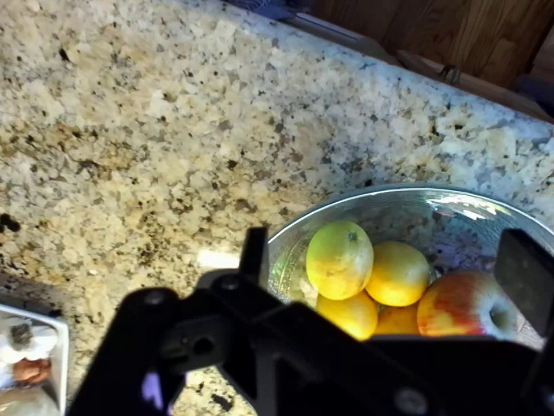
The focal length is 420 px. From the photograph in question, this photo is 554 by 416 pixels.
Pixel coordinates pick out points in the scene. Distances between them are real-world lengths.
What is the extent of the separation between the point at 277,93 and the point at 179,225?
0.166 meters

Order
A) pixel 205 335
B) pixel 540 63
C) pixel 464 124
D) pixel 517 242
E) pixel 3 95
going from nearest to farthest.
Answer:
1. pixel 205 335
2. pixel 517 242
3. pixel 464 124
4. pixel 3 95
5. pixel 540 63

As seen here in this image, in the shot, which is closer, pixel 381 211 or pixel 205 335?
pixel 205 335

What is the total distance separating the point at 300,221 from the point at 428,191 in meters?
0.092

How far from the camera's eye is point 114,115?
0.394m

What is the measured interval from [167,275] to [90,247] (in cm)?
8.4

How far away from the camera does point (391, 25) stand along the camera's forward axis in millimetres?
1260

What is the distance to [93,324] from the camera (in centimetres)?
50.6

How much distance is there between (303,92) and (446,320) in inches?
8.76

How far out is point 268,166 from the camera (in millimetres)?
393

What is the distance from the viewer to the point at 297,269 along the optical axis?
431mm

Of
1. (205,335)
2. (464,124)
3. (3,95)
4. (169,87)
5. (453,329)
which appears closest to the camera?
(205,335)

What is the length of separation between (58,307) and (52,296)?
0.015 metres

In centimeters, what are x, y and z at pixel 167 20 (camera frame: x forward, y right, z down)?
(35.2, -8.9, -15.2)

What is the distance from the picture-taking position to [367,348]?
8.2 centimetres

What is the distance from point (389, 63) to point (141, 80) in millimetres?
213

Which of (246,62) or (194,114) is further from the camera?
(194,114)

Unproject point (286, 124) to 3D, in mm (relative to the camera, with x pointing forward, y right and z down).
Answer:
(374, 9, -74)

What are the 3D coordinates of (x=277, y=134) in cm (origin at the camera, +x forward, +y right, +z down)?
(37.9, 0.1, -6.6)

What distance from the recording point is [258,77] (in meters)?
0.361

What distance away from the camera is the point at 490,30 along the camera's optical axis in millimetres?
1214

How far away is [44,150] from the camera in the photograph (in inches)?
16.48

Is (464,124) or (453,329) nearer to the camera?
(453,329)
